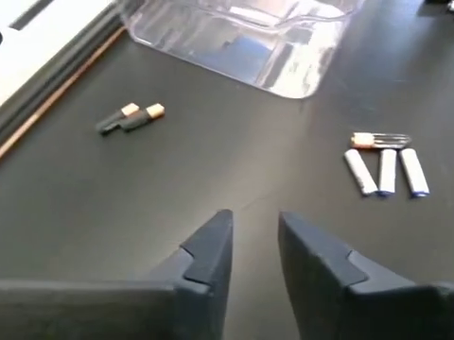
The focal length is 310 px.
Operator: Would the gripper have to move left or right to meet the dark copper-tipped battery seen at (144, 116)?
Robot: Left, no doubt.
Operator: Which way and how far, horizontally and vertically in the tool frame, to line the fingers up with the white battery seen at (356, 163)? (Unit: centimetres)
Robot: In the gripper frame, pointing the fingers straight at the white battery seen at (356, 163) calls for a shift of 10.6 cm to the right and 3.1 cm down.
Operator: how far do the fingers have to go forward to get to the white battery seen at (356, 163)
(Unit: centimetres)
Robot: 16.8 cm or so.
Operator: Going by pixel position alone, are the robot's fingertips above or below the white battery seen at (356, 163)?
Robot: In the photo, the robot's fingertips are below the white battery seen at (356, 163).
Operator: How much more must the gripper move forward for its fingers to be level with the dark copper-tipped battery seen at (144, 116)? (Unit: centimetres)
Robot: 21.1 cm ahead.
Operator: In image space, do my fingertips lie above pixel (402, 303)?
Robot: Yes.
